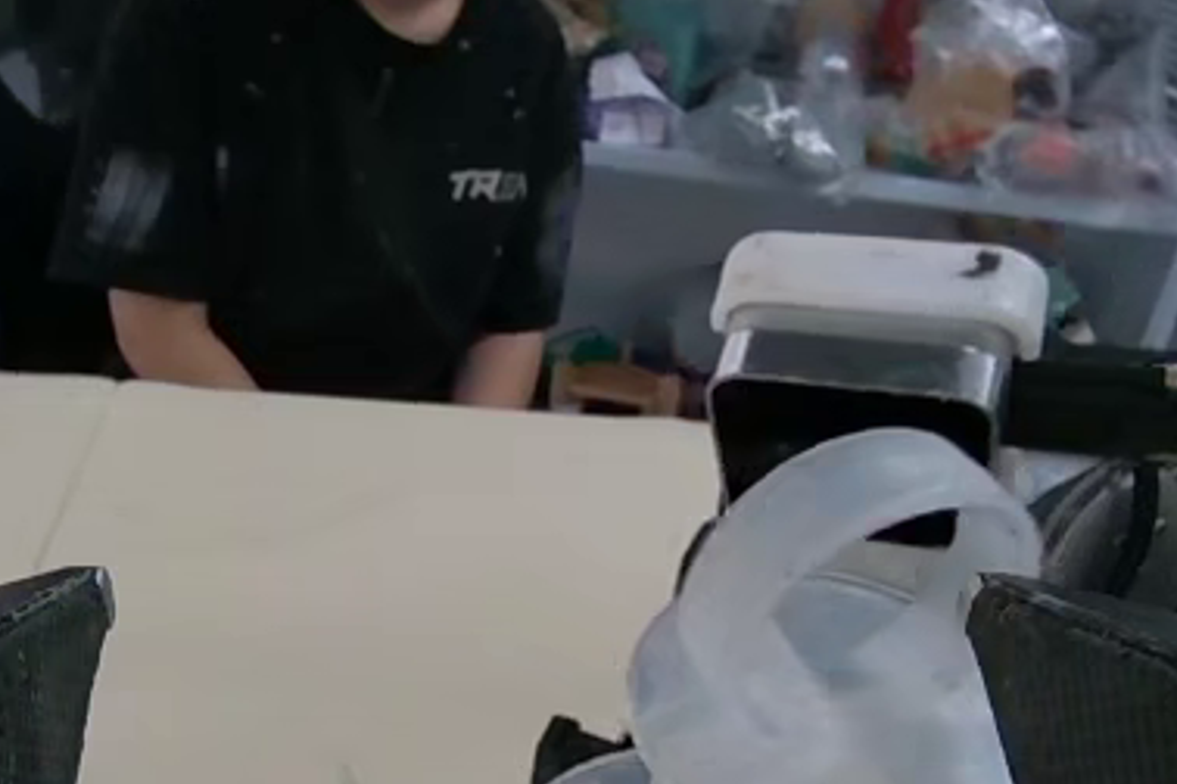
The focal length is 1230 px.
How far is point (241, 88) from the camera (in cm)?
88.1
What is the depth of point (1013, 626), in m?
0.094
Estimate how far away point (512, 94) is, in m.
0.933
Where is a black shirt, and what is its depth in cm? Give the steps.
Pixel: (303, 172)
Edges: (100, 78), (568, 231)
Apparent size = sqrt((568 - 100)^2 + (231 - 78)^2) = 492 px
True size ≈ 37.7 cm
Depth = focal length * true size / apparent size = 1230 * 37.7 / 492 = 94.2 cm
